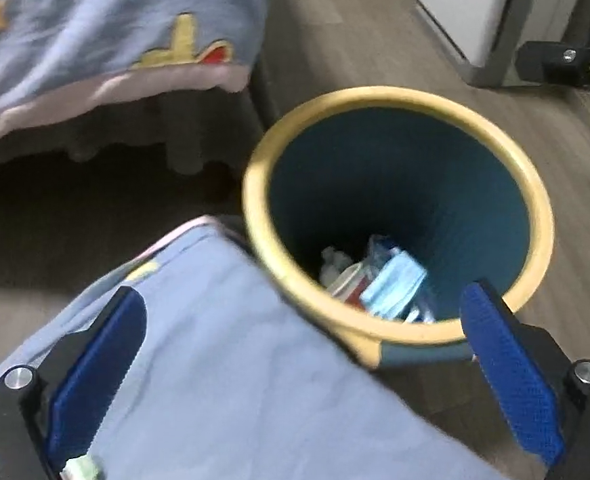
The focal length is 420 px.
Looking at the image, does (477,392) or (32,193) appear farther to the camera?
(32,193)

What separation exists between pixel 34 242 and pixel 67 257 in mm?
76

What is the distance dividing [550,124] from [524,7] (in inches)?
10.47

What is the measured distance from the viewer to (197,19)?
0.261m

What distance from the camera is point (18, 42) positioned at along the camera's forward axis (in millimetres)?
304

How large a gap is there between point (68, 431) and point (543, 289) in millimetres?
655

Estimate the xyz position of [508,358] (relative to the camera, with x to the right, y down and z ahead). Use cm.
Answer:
(4.8, 2.9, 8.5)

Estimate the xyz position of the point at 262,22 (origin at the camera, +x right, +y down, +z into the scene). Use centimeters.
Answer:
(-2.6, -16.8, 29.2)

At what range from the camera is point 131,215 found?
62.0 cm

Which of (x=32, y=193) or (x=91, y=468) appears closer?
(x=91, y=468)

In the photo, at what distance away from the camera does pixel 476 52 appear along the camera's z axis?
30.18 inches

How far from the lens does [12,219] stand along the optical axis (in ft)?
1.972

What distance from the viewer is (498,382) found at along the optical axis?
8.8 centimetres

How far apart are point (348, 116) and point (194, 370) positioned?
0.890 feet

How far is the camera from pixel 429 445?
24.4cm

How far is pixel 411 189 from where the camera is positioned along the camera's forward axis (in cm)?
46.6

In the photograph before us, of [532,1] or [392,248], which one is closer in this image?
[392,248]
